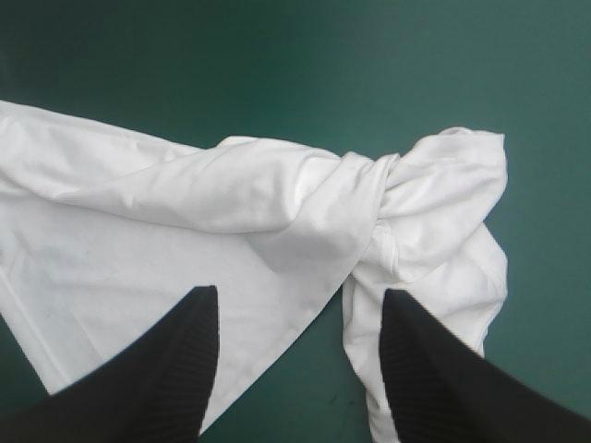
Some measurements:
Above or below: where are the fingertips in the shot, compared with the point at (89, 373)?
above

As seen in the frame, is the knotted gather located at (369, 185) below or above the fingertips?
above

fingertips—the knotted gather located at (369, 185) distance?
8.7 in

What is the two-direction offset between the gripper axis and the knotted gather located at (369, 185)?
right 2.1 in / down 1.3 in

